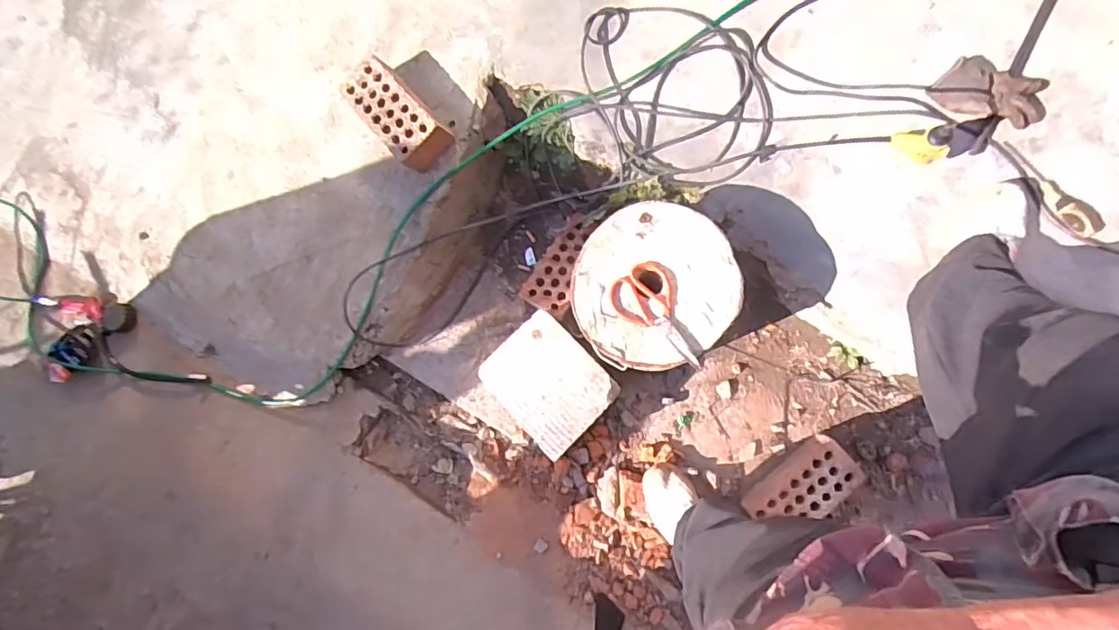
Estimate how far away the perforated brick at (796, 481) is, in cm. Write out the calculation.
Edges: (753, 516), (834, 439)
Actual size ~ 23.7 cm
Size in the image = sqrt((834 - 753)**2 + (516 - 439)**2) = 112 px
Focal length ~ 550 px
Distance = focal length * actual size / size in the image = 550 * 23.7 / 112 = 116.4 cm
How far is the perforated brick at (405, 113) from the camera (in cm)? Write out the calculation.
Edges: (354, 71), (437, 160)
Actual size ~ 25.3 cm
Size in the image = sqrt((437 - 354)**2 + (160 - 71)**2) = 122 px
Distance = focal length * actual size / size in the image = 550 * 25.3 / 122 = 114.1 cm
